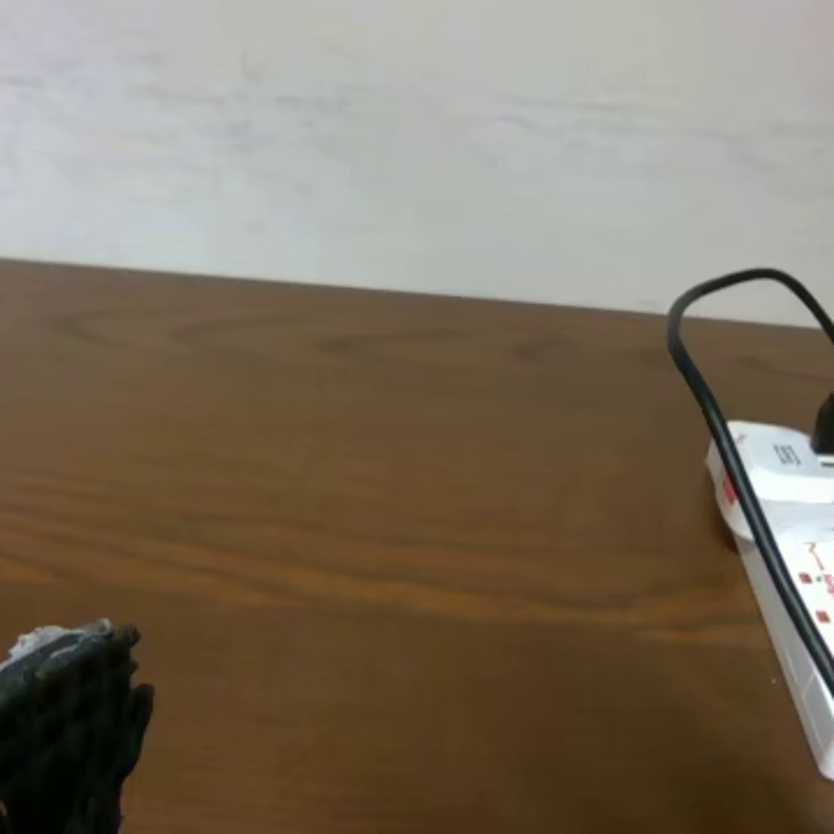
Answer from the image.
the white adapter seen at (818, 489) horizontal side vs hand	right
